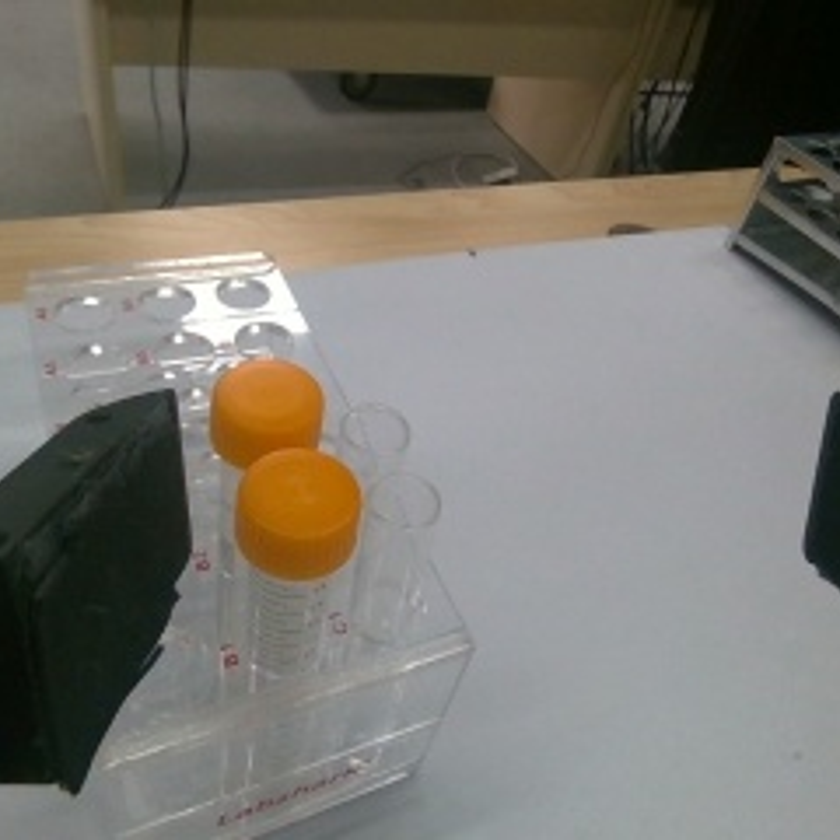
need width of the orange cap at column 299, row 498
Around 2.0 centimetres, I'd say.
What's the camera's distance to the orange cap at column 299, row 498?
12.4 centimetres, roughly.
